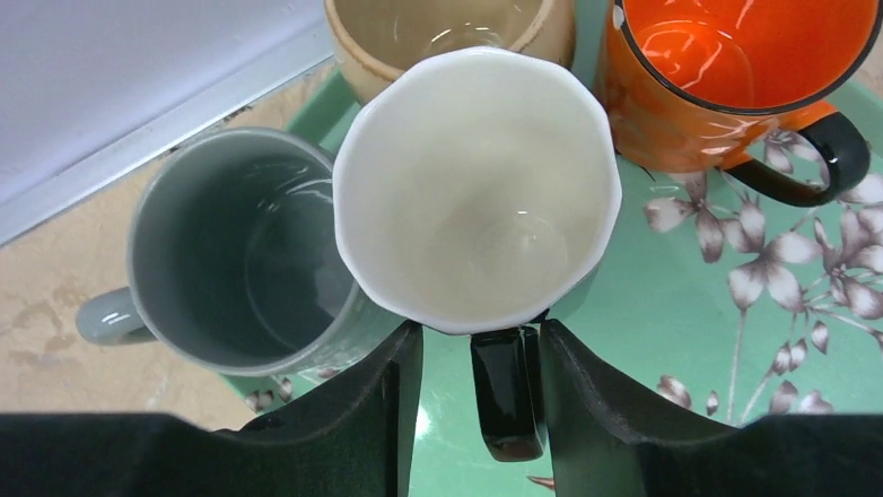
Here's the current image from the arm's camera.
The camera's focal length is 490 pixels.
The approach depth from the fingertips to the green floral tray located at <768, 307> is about 5.5 cm.
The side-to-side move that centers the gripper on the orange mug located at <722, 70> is 11.6 cm to the right.
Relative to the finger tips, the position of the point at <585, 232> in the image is higher.
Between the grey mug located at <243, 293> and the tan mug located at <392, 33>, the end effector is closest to the tan mug.
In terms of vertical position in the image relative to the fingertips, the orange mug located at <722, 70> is further up.
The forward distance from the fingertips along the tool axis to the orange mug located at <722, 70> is 14.5 cm.
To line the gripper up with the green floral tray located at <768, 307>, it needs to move 13.8 cm to the right.
